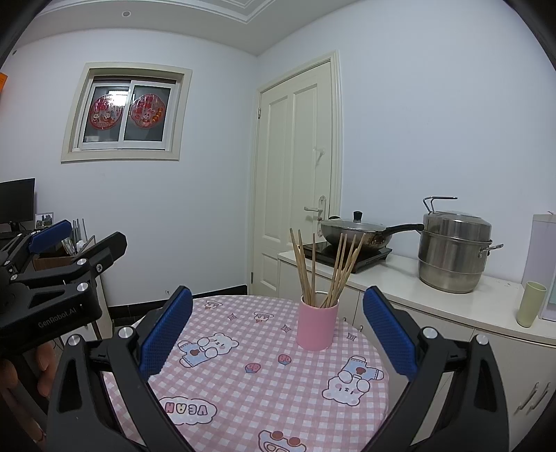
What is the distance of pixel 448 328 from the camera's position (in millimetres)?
367

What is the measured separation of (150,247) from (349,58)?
1981mm

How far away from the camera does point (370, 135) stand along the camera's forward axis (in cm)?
101.0

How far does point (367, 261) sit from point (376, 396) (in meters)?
0.531

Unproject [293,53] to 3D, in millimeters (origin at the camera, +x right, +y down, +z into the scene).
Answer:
(141, -1476, 1391)

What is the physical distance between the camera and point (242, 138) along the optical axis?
6.073 feet

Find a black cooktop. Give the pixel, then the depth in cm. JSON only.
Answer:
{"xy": [362, 261], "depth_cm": 69.8}

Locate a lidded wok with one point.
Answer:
(354,233)

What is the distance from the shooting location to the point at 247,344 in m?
0.409

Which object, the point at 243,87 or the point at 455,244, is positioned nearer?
the point at 455,244

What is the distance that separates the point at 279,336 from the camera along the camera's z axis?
17.33 inches

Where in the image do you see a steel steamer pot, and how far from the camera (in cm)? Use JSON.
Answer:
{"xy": [453, 252], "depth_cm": 47.0}

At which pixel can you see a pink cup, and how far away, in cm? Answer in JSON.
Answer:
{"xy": [317, 325], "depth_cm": 38.3}

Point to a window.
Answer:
(127, 113)

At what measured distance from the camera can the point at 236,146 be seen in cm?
182.7

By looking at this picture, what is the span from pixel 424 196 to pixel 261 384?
0.969 meters

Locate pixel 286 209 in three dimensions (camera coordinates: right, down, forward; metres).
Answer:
(0.068, -0.131, 1.589)

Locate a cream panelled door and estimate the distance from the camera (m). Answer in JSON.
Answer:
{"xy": [295, 188], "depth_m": 1.503}

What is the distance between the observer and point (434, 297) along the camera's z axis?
0.471 metres

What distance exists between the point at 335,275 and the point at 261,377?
0.262 metres

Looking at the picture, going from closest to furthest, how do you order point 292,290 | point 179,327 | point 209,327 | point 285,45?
point 179,327 → point 209,327 → point 292,290 → point 285,45

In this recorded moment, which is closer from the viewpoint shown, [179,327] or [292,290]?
[179,327]

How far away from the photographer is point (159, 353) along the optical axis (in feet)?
0.214
